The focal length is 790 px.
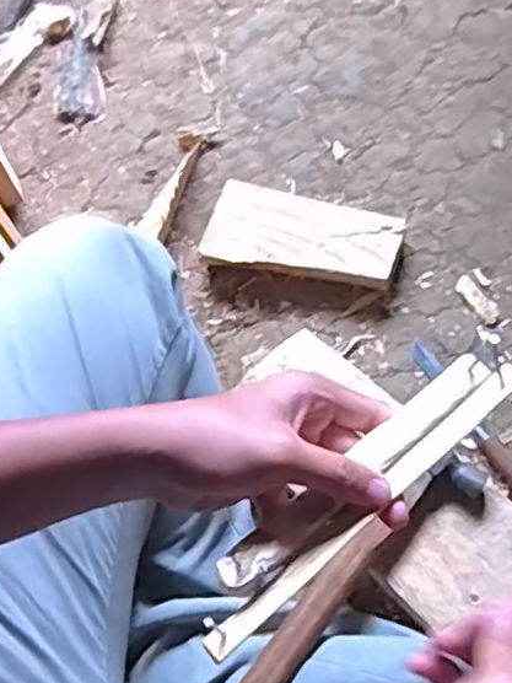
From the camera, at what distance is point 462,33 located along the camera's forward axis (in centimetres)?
96.1

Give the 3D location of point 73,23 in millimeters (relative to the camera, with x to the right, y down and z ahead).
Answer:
(-225, -387, 991)

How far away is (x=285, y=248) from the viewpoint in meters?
0.812

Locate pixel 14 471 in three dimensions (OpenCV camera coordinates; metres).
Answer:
(-0.118, 0.063, 0.377)

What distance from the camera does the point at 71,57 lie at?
0.978 m

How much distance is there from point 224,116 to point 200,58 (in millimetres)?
92

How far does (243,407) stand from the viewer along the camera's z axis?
0.399m

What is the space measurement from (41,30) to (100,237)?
52.4 centimetres

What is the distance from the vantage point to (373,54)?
3.122 ft

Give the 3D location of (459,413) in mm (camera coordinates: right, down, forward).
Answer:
(107, 39, 418)

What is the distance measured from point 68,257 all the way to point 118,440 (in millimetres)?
233

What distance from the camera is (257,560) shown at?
0.387 metres

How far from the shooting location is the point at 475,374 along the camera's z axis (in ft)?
1.399

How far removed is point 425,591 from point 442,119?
552mm

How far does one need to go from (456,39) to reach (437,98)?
0.086 metres

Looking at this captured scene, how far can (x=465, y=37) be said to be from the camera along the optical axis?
3.145 feet

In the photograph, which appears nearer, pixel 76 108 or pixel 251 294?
pixel 251 294

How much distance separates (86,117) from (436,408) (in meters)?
0.670

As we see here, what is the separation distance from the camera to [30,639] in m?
0.485
